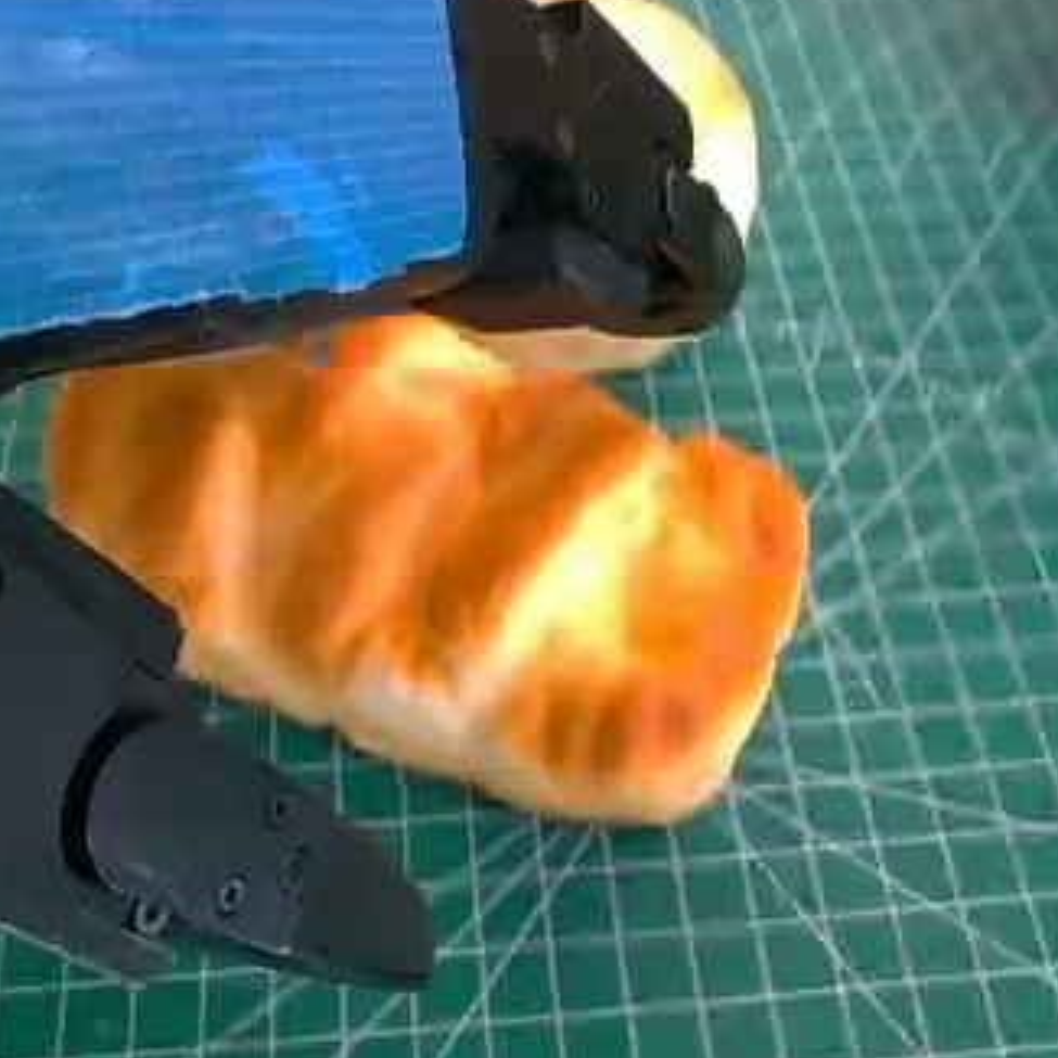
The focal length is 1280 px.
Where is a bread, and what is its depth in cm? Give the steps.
Pixel: (415, 545)
Opposite edges: (56, 401), (768, 680)
Apparent size = sqrt((768 - 56)^2 + (680 - 401)^2) = 765 px
Actual size ≈ 10.3 cm
Distance = focal length * actual size / apparent size = 1280 * 10.3 / 765 = 17.2 cm
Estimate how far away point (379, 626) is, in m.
0.16
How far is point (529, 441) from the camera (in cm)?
17.0
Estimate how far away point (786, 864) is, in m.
0.18
